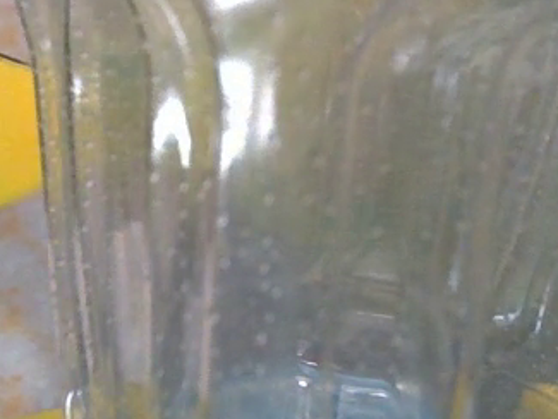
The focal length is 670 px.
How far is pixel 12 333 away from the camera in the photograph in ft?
2.35

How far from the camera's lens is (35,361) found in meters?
0.73

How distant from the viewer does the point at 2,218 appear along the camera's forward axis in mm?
697

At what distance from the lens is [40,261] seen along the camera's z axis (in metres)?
0.72
